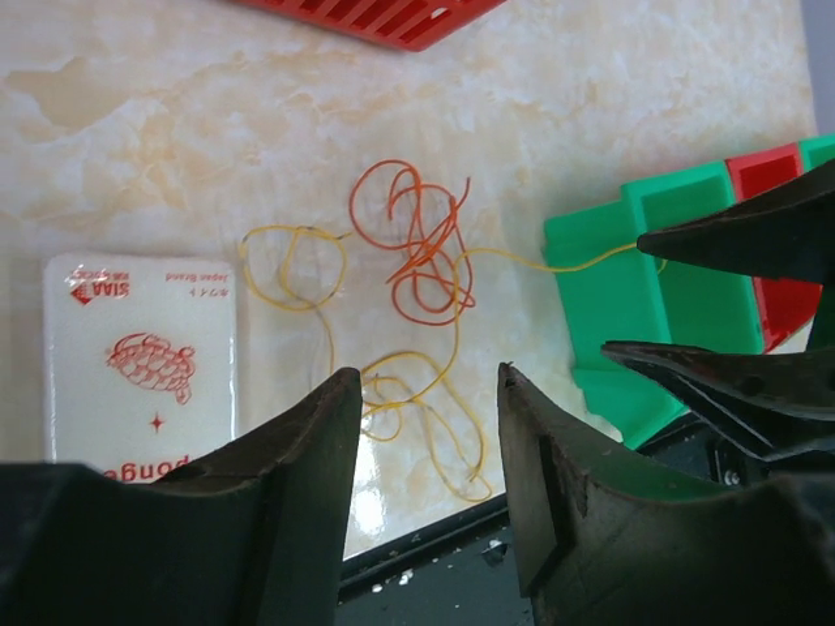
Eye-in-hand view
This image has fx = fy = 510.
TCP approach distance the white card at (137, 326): 4.3 centimeters
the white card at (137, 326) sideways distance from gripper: left 11.5 centimeters
